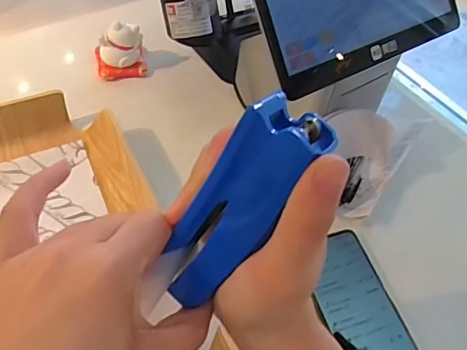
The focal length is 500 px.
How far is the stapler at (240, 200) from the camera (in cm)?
22.8
